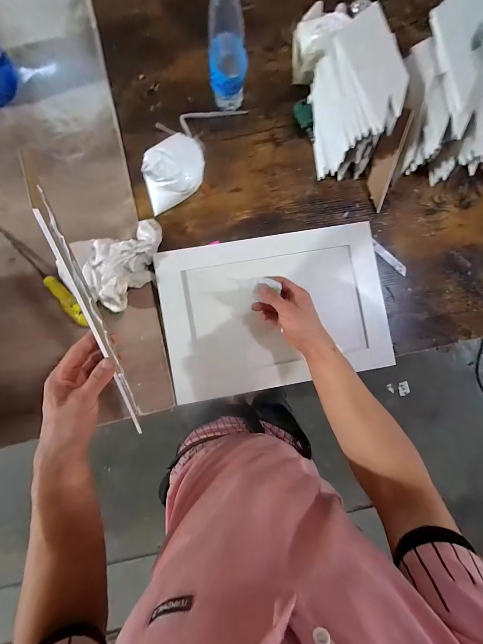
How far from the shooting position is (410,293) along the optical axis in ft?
1.806

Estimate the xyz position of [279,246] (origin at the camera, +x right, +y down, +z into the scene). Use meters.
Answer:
(0.076, -0.150, 0.511)

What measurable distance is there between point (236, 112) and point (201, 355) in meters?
0.503

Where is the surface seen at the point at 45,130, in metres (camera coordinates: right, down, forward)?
(-0.393, -0.383, 0.514)

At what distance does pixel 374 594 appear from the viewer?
0.208 m

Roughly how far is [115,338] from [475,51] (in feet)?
2.667

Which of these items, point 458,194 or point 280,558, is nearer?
point 280,558

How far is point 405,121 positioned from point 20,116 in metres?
0.743

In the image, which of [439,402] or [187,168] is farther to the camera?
[439,402]

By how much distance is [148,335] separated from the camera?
508mm

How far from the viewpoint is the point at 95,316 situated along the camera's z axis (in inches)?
12.34

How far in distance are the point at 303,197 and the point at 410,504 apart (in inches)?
21.04

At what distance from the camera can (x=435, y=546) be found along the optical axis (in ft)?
0.831

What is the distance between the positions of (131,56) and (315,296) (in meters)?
0.623

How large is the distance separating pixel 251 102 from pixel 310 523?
72.5cm

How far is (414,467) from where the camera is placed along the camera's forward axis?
1.100 feet

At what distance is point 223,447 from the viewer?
0.466 metres

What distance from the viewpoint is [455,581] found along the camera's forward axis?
9.01 inches

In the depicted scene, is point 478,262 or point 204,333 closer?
point 204,333

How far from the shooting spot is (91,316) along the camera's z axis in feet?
0.990

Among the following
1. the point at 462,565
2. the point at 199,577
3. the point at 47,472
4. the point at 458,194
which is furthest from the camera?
the point at 458,194

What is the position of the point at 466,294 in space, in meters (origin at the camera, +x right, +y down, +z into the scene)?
(0.487, -0.060, 0.555)

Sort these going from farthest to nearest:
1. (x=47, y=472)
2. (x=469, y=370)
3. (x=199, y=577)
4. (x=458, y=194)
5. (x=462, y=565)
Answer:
(x=469, y=370)
(x=458, y=194)
(x=47, y=472)
(x=462, y=565)
(x=199, y=577)
